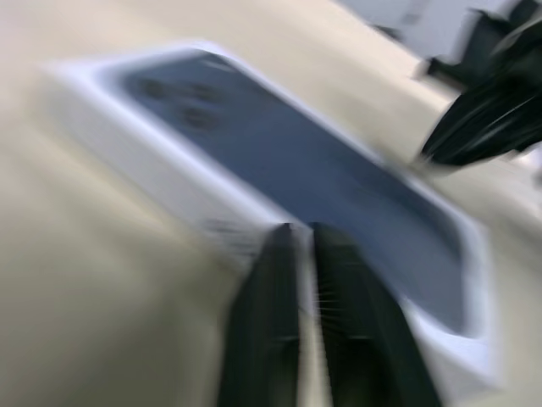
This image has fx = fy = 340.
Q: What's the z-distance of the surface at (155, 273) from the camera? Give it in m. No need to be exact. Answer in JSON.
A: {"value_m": 0.10}
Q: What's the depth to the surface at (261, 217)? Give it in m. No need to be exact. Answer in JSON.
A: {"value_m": 0.10}
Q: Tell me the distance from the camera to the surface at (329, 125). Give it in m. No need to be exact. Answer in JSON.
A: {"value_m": 0.17}
